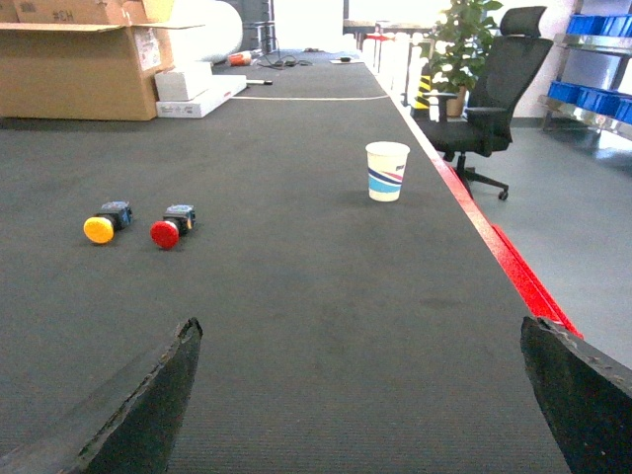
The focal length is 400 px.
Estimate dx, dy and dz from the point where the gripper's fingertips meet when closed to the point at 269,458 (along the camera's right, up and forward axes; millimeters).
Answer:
(-51, -143, 205)

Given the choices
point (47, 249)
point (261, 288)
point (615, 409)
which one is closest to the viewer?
point (615, 409)

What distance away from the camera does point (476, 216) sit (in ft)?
2.146

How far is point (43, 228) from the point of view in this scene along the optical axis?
1.984 feet

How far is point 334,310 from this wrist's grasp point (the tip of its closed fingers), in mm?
349

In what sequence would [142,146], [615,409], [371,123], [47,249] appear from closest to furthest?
1. [615,409]
2. [47,249]
3. [142,146]
4. [371,123]

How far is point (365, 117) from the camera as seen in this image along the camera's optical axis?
1.216m

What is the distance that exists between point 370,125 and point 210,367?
0.920 m

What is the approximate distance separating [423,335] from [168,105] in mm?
1083

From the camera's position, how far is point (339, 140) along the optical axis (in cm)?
101.4

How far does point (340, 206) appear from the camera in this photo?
0.683 m

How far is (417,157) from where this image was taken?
35.66 inches

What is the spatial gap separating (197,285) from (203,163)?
459mm

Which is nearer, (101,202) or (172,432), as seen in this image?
(172,432)

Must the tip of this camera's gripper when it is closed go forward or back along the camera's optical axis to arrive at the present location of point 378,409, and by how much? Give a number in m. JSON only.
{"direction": "forward", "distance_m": 0.239}

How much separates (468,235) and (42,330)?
0.558 metres

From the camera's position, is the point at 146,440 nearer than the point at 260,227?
Yes

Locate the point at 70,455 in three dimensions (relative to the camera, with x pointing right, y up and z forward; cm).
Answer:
(-3.7, -3.1, 5.9)

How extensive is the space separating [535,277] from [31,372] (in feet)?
1.856

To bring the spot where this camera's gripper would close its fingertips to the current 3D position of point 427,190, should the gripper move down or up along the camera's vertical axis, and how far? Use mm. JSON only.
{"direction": "up", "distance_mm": 127}

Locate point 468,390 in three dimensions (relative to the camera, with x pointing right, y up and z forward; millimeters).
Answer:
(131, -131, 356)

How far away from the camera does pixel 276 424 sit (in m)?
0.328

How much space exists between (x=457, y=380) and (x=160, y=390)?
34.2cm

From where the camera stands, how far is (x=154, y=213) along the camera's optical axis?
0.649 metres

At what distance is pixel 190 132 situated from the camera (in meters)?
1.069

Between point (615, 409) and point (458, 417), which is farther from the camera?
point (458, 417)

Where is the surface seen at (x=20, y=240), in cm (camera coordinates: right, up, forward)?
(-44.2, 0.7, 57.5)
